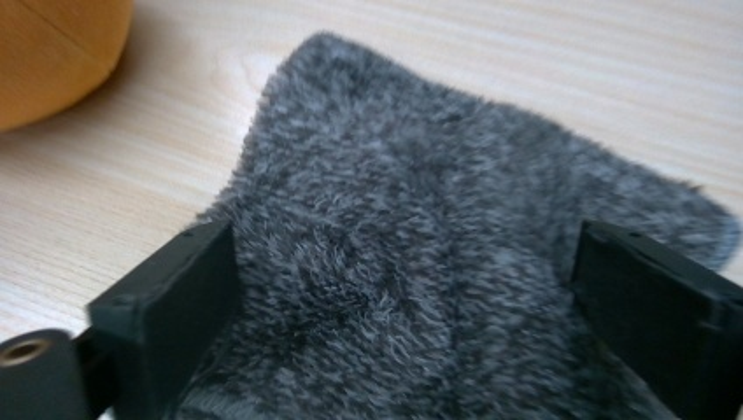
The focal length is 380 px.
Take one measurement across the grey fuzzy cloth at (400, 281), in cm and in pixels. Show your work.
Physical size ≈ 10.1 cm
Endpoints: (209, 209), (622, 364)
Size in pixels = √((622 − 209)² + (364 − 209)²) = 441 px
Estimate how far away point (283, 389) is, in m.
0.086
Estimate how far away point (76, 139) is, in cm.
15.1
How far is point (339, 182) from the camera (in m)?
0.110
